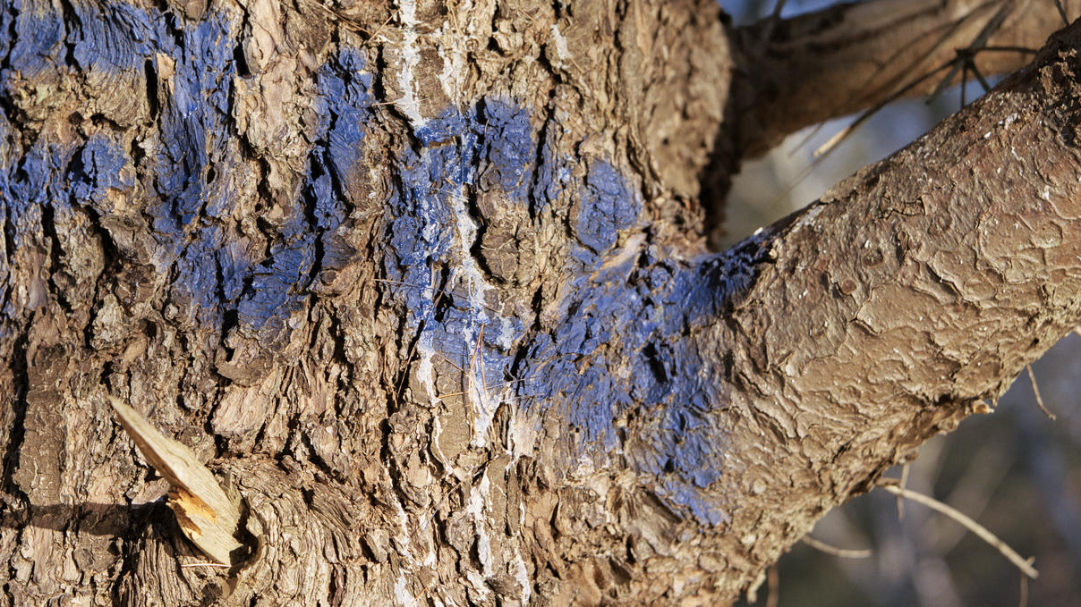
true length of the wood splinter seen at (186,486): 101 mm
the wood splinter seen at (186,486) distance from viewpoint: 945 mm
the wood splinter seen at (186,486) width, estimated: 25 mm
